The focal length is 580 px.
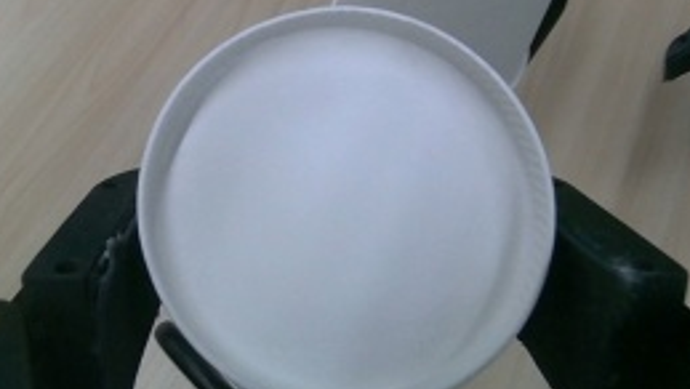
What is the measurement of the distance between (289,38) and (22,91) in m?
0.290

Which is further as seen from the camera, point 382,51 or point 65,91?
point 65,91

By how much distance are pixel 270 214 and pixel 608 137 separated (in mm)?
306

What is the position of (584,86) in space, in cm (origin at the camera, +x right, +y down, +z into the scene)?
(13.7, -6.3, 35.0)

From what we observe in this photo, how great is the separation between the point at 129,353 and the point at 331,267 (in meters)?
0.031

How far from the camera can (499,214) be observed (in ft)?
0.268

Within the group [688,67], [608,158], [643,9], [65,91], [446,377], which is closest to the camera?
[446,377]

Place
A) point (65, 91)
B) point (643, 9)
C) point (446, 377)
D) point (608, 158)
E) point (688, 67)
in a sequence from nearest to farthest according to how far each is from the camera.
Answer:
1. point (446, 377)
2. point (688, 67)
3. point (65, 91)
4. point (608, 158)
5. point (643, 9)

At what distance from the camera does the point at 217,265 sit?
0.077m

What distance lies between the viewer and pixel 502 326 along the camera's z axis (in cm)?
7.7

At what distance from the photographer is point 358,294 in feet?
0.255

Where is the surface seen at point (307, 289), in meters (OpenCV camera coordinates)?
(-0.005, 0.013, 0.077)

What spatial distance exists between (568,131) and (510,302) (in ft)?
0.931

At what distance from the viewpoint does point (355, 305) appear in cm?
7.8

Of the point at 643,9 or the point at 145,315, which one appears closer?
the point at 145,315

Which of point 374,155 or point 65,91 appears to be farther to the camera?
point 65,91

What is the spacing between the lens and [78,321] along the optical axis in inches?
2.65

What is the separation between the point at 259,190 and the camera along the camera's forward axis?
0.079 metres

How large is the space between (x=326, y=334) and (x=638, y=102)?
0.329 metres

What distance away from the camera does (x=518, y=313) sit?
7.7cm

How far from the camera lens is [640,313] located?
0.243ft

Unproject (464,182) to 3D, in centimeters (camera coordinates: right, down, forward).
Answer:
(1.6, -0.2, 8.2)

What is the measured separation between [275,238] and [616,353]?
4.5 centimetres
